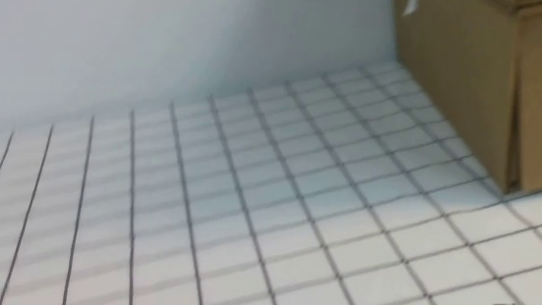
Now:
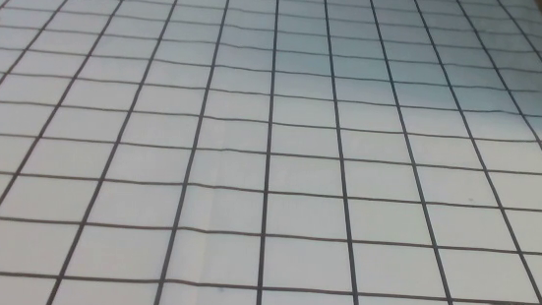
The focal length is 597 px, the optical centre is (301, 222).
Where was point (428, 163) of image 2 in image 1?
[351, 271]
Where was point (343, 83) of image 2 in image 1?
[257, 213]
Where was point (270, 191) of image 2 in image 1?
out of view
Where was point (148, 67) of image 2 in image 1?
[71, 259]
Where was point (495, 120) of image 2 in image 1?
[401, 206]
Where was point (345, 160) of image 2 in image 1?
[276, 294]
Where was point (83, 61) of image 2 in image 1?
[8, 272]
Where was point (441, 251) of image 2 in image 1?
out of view
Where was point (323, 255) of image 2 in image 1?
out of view
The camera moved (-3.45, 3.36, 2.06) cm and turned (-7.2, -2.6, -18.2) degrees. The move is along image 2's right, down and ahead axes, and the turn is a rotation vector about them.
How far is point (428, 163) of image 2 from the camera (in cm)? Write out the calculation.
Same point in image 1: (351, 271)
Lens distortion: small
Corrected for the turn = (351, 271) rotated by (7.2, 2.6, 18.2) degrees = (372, 215)
Parallax in x = 372 - 428 = -56 px
Pixels from centre = 372 - 301 = 71 px
Depth = (focal length × move right - pixels from centre × move ahead) / parallax = (597 × (-3.45) - 71 × 2.06) / (-56) = (-2059.65 - 146.26) / (-56) = -2205.91 / (-56) = 39.4 cm
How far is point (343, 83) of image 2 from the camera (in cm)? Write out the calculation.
Same point in image 1: (257, 213)
Lens distortion: small
Corrected for the turn = (257, 213) rotated by (7.2, 2.6, 18.2) degrees = (300, 130)
Parallax in y = 130 - 83 = 47 px
Pixels from centre = 130 - 222 = -92 px
Depth = (focal length × move down - pixels from centre × move ahead) / parallax = (597 × 3.36 - (-92) × 2.06) / 47 = (2005.92 - (-189.52)) / 47 = 2195.44 / 47 = 46.7 cm
